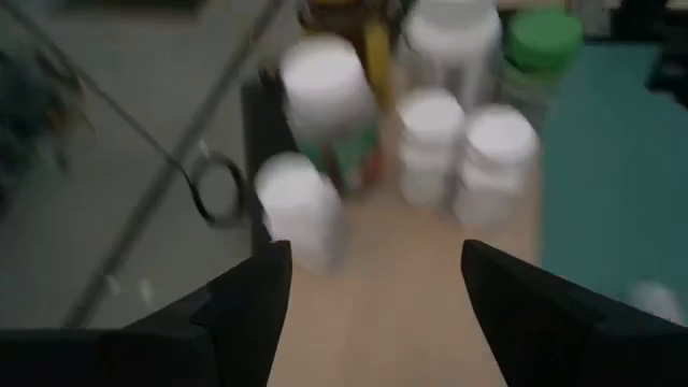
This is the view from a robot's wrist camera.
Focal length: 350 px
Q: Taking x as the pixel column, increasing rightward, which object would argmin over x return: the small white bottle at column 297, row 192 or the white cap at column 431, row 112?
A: the small white bottle
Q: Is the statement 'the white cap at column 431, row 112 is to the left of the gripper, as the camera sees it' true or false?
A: false
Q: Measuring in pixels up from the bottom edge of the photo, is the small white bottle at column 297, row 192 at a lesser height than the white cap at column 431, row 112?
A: yes
